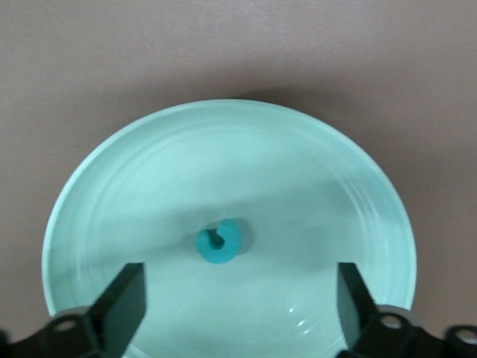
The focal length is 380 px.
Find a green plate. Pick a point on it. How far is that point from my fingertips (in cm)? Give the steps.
Where the fingertips would meet: pixel (241, 275), depth ≈ 16.4 cm
Green plate: pixel (145, 187), depth ≈ 20.9 cm
Forward = object depth - fingertip depth = 20.9 - 16.4 = 4.5 cm
Right of the fingertips ≈ -5.6 cm
Down from the fingertips ≈ -3.1 cm
Distance = √(forward² + right² + down²) = √(4.5² + (-5.6)² + (-3.1)²) = 7.8 cm
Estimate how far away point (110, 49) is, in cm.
20.1
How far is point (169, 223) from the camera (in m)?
0.21
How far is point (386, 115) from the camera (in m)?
0.21
